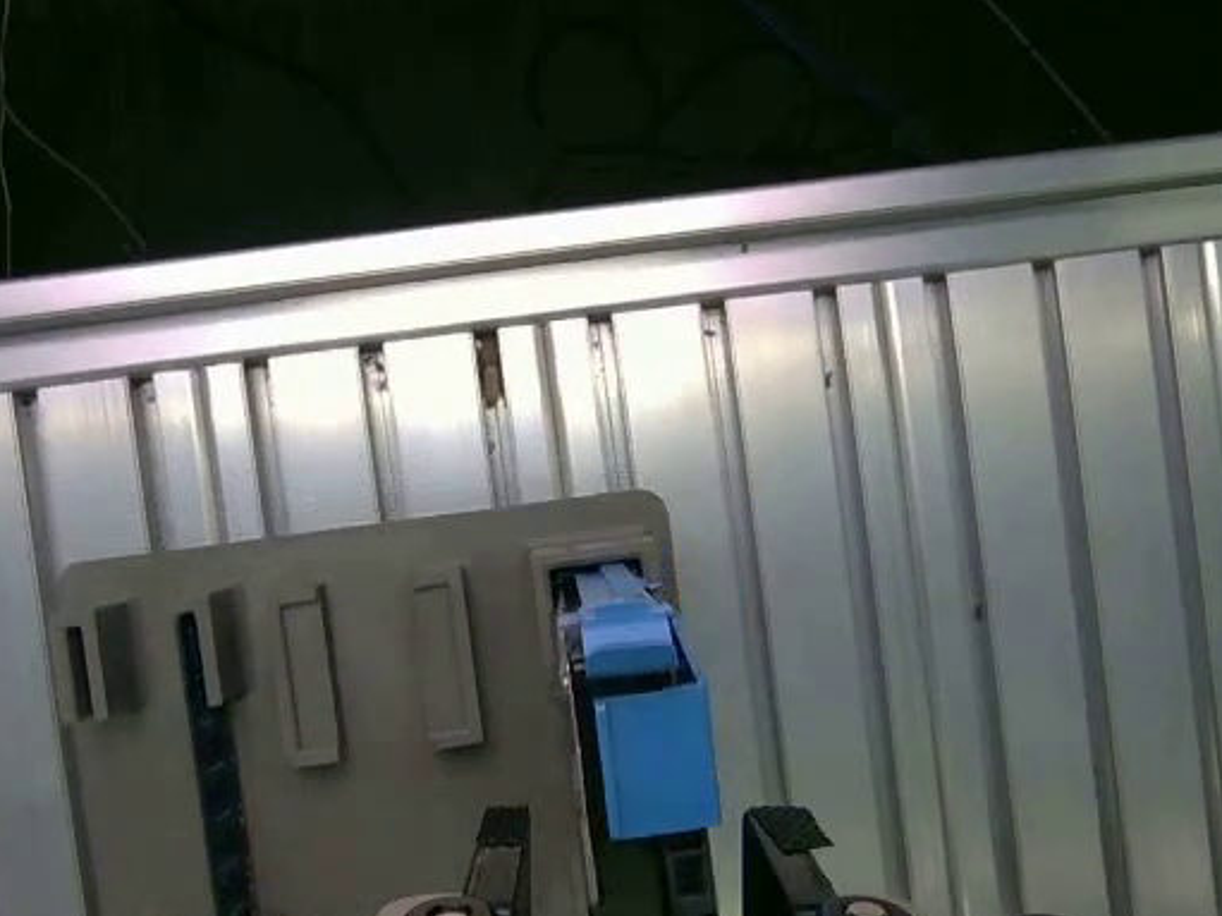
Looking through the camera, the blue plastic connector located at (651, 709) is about 17 cm away.
